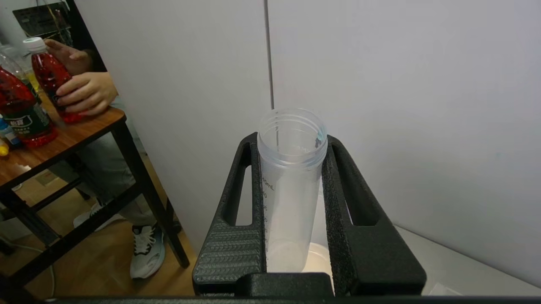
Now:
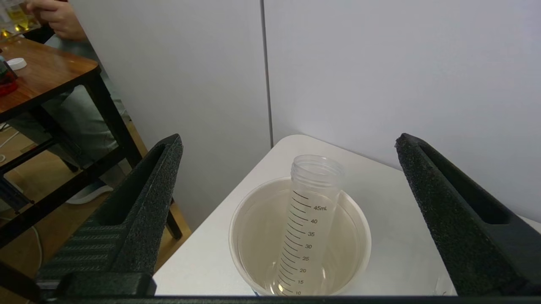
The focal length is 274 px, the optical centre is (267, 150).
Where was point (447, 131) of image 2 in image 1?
[421, 195]
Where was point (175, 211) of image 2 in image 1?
[184, 239]
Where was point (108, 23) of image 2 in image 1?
[138, 84]
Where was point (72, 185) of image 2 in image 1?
[95, 220]
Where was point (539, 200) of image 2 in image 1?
[496, 253]
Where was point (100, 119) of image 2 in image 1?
[121, 157]
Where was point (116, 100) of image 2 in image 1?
[135, 139]
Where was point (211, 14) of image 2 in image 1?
[229, 90]
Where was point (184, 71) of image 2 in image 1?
[202, 127]
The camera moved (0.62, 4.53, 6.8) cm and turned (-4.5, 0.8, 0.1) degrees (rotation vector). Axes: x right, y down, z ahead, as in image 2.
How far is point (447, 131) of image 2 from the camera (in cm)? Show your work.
In image 1: (421, 195)
Lens distortion: small
Corrected for the turn = (421, 195) rotated by (4.5, -0.8, -0.1) degrees = (415, 173)
Disparity in y = 173 − 131 = 42 px
Pixels from centre = 173 − 150 = 23 px
Depth = (focal length × move down − pixels from centre × move ahead) / disparity = (274 × 4.53 − 23 × 6.8) / 42 = (1241.22 − 156.4) / 42 = 1084.82 / 42 = 25.8 cm
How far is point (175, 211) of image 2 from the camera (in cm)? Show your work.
In image 1: (184, 239)
Lens distortion: small
Corrected for the turn = (184, 239) rotated by (4.5, -0.8, -0.1) degrees = (182, 216)
Disparity in x = 182 − 175 = 7 px, too small to triangulate
Estimated depth ≈ 128.1 cm
